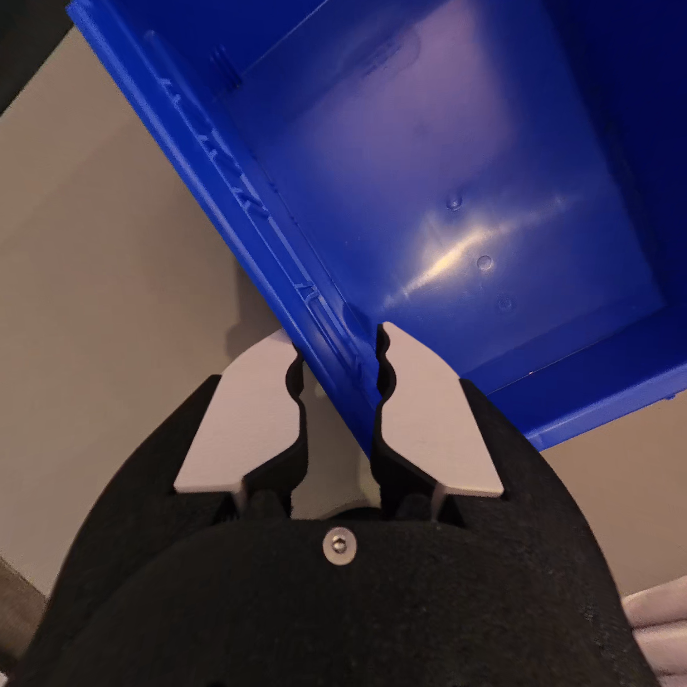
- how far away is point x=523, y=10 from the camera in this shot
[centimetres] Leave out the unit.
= 15.6
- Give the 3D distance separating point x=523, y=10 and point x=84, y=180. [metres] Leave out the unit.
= 0.287
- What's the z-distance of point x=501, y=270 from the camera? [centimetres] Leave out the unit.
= 18.9
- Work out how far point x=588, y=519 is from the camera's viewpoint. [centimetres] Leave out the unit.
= 23.0
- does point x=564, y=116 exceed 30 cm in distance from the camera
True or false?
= False
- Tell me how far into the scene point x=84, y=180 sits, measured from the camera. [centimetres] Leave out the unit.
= 19.8
